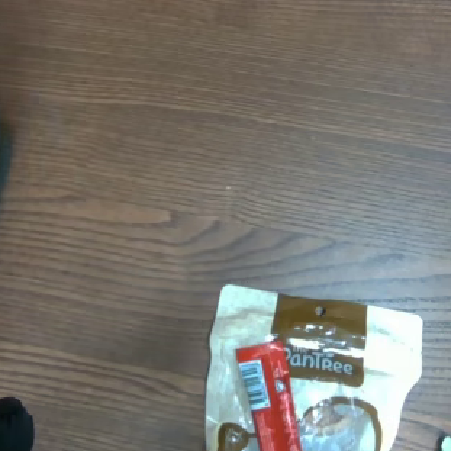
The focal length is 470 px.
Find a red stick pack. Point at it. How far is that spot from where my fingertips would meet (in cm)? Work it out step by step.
Where the fingertips would meet: at (268, 426), depth ≈ 9.5 cm
Red stick pack: at (263, 360), depth ≈ 32.6 cm
Ahead = object depth − fingertip depth = 32.6 − 9.5 = 23.1 cm
Right of the fingertips ≈ -0.6 cm
Down from the fingertips ≈ 3.6 cm
Straight-line distance = √(ahead² + right² + down²) = √(23.1² + (-0.6)² + 3.6²) = 23.4 cm
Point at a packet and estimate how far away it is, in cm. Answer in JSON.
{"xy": [353, 342], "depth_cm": 34.2}
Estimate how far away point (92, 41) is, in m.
0.402
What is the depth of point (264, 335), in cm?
34.3
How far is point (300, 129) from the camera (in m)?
0.390
